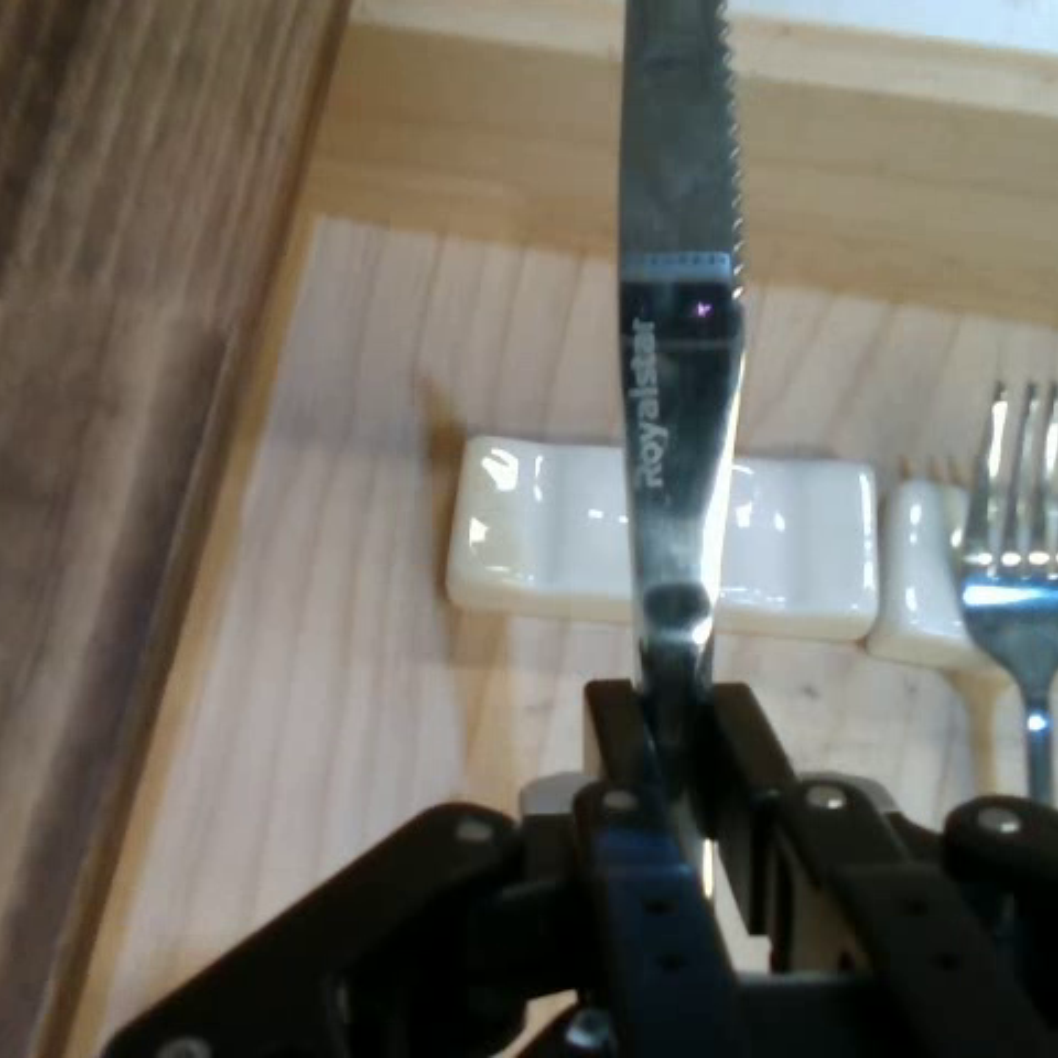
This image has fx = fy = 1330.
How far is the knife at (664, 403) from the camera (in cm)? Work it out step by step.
Physical span ~ 1.4 cm
Opposite edges: (624, 403), (737, 403)
Apparent span = 737 - 624 = 113 px
Distance from the camera = focal length * physical span / apparent span = 1330 * 1.4 / 113 = 16.5 cm
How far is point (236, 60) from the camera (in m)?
0.280
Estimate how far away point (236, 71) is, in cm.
28.0
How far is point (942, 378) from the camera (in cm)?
35.8
